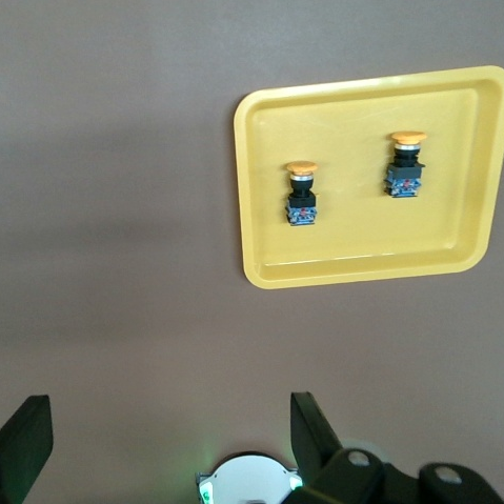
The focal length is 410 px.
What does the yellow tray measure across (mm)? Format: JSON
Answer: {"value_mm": 335}
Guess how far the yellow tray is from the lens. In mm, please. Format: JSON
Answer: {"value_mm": 574}
